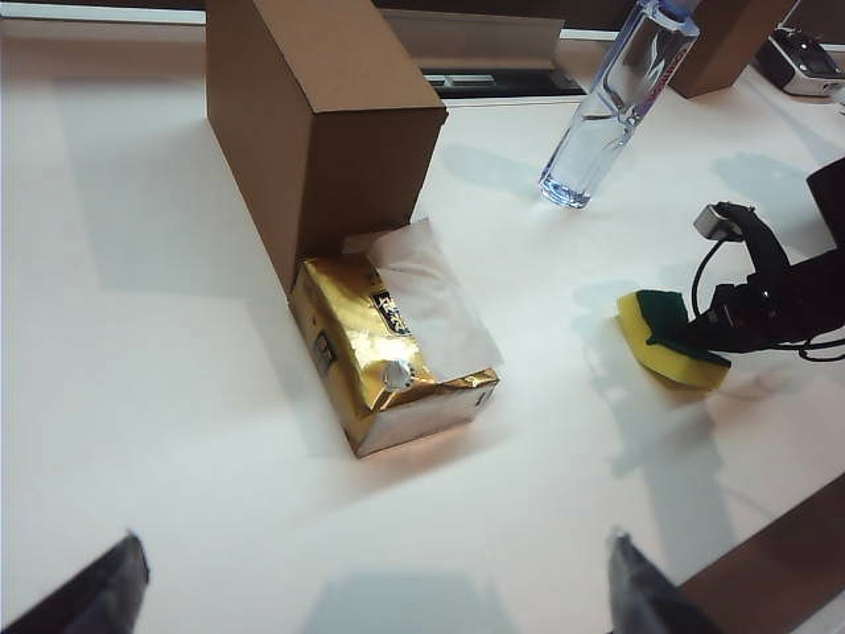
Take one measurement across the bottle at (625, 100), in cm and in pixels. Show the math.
True size ≈ 5.9 cm
Opposite edges: (592, 81), (644, 112)
Size in the image = sqrt((644 - 592)^2 + (112 - 81)^2) = 61 px
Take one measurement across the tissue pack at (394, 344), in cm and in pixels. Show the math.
True size ≈ 14.0 cm
Opposite edges: (354, 254), (433, 432)
Size in the image = sqrt((433 - 354)^2 + (432 - 254)^2) = 195 px
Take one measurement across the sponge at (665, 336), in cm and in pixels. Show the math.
True size ≈ 10.4 cm
Opposite edges: (633, 293), (704, 389)
Size in the image = sqrt((704 - 633)^2 + (389 - 293)^2) = 119 px
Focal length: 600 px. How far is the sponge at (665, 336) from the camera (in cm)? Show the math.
Distance = focal length * true size / size in the image = 600 * 10.4 / 119 = 52.4 cm
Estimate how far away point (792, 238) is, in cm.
77.4
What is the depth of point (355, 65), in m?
0.380
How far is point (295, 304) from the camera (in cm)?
45.1
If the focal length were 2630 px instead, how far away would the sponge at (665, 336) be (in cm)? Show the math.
Distance = focal length * true size / size in the image = 2630 * 10.4 / 119 = 229.8 cm
